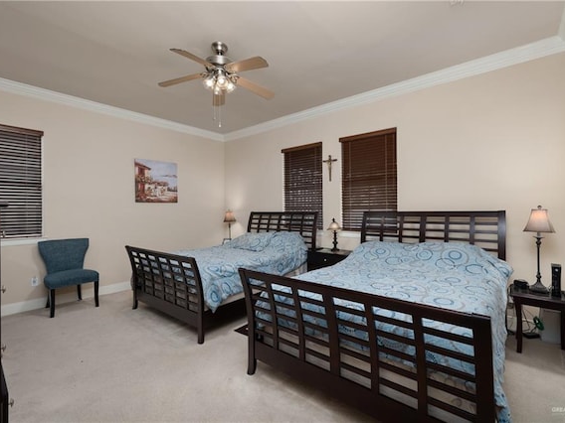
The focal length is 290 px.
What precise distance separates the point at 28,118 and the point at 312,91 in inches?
153

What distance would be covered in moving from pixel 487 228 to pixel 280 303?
261 cm

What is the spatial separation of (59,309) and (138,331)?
1586 millimetres

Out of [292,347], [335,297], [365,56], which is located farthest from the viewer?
[365,56]

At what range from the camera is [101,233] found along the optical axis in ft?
15.2

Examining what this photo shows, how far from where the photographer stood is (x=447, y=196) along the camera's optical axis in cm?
351

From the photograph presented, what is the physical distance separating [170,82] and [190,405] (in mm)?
2773

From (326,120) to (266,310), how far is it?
3.43 m

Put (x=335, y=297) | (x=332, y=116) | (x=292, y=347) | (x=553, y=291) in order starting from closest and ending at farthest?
1. (x=335, y=297)
2. (x=292, y=347)
3. (x=553, y=291)
4. (x=332, y=116)

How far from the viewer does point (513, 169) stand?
10.0ft

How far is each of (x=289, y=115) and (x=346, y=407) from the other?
4.38 m

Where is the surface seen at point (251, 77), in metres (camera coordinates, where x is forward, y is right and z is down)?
(3.59, -0.38, -1.67)

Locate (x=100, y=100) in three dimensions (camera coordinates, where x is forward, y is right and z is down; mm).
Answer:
(4418, -2731, -1675)

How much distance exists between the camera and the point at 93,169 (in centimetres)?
454

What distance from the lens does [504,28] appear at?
8.58 ft

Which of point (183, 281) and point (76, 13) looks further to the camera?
point (183, 281)

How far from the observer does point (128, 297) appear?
14.7ft

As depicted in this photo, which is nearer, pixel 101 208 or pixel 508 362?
pixel 508 362

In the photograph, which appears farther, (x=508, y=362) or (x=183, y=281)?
(x=183, y=281)

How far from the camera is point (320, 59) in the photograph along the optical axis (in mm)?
3162

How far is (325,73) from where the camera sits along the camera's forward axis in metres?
3.51

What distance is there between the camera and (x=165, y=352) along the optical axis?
2.80m

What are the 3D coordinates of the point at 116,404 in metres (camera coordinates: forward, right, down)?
(2.06, -1.17, 1.37)
